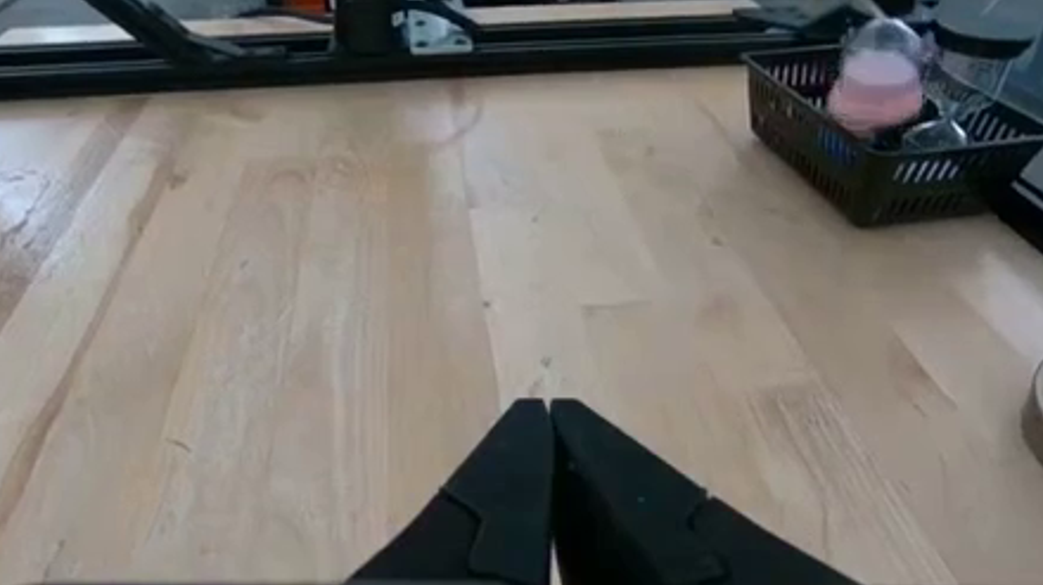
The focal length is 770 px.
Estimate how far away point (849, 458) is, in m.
0.299
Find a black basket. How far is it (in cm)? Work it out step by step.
Pixel: (890, 185)
Edge pixels: (750, 104), (1001, 188)
Size in pixels = sqrt((1001 - 750)^2 + (188 - 104)^2) = 265 px
Physical size ≈ 15.7 cm
Distance from the camera = focal length * physical size / size in pixels = 770 * 15.7 / 265 = 45.6 cm
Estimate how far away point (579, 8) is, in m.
0.755
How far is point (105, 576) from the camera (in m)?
0.262
